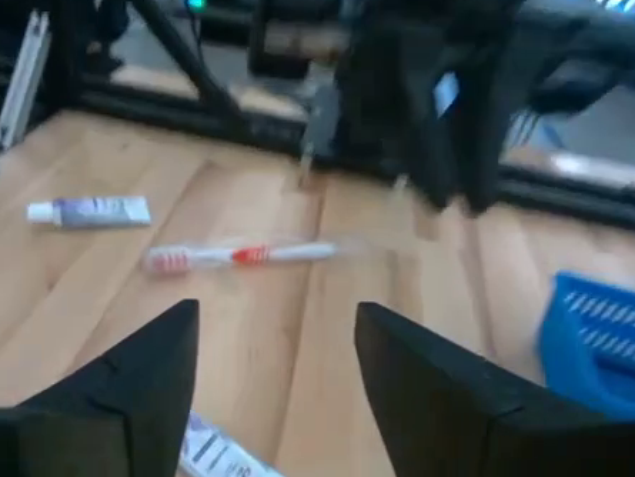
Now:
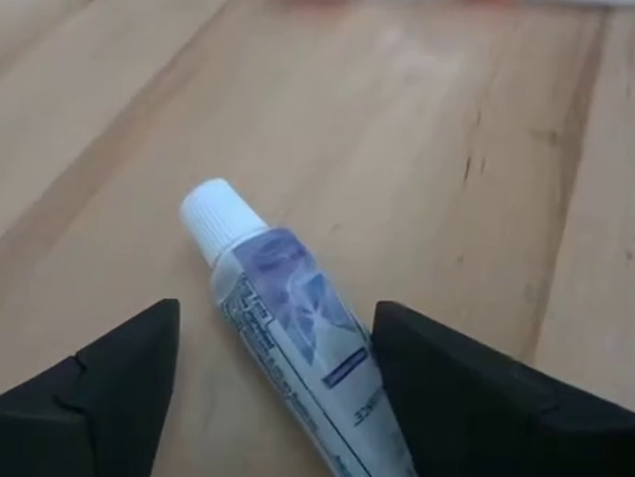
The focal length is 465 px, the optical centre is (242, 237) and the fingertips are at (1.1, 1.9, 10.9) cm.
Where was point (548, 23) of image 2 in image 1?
[284, 273]
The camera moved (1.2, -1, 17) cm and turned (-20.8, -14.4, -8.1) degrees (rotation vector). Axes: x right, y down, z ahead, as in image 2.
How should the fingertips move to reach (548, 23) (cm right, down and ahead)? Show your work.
Same point in image 1: (284, 273)
Lens distortion: small
Without the rotation = (284, 273) rotated by (20.8, 14.4, 8.1) degrees = (419, 112)
Shift in x = 419 − 548 = -129 px
Pixels from centre = 419 − 242 = 177 px
Depth = (focal length × move right − pixels from centre × move ahead) / shift = (465 × 1.2 − 177 × 17) / (-129) = (558 − 3009) / (-129) = -2451 / (-129) = 19.0 cm
Right of the camera ≈ 12.7 cm
Down from the camera ≈ -8.9 cm
Offset = (right, down, depth) − fingertips = (12.7, -8.9, 19.0) − (1.1, 1.9, 10.9) = (11.6, -10.8, 8.1) cm
Would the fingertips close on that exact spot? no
